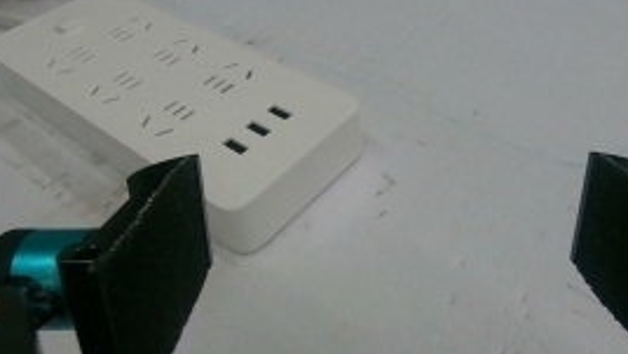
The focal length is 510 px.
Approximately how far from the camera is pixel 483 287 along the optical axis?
0.650 ft

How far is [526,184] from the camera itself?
0.769 ft

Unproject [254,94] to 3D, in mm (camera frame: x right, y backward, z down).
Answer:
(-28, -252, -39)

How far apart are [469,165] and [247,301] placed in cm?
12.4

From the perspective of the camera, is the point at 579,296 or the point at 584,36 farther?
the point at 584,36

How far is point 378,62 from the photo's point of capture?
0.314 metres

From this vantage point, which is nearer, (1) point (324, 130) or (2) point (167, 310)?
(2) point (167, 310)

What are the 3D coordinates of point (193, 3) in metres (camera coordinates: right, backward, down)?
(-0.087, -0.387, -0.125)

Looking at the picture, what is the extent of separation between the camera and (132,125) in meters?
0.244

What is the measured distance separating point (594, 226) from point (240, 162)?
148 millimetres

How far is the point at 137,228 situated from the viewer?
0.273 ft

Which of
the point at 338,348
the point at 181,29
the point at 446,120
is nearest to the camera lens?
the point at 338,348

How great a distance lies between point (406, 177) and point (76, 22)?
8.55 inches

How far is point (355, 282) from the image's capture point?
206 millimetres

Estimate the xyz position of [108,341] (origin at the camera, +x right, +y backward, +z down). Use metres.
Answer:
(-0.029, -0.074, 0.024)

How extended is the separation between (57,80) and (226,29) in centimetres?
12.1

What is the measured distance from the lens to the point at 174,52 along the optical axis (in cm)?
28.4

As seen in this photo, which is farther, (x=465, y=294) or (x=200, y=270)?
(x=465, y=294)

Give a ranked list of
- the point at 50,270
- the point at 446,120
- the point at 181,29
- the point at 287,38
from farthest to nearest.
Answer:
the point at 287,38
the point at 181,29
the point at 446,120
the point at 50,270

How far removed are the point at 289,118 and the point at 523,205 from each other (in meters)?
0.114

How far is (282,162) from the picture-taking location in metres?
0.216

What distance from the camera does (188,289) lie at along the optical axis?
100 mm

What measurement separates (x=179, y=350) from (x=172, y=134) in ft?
0.314
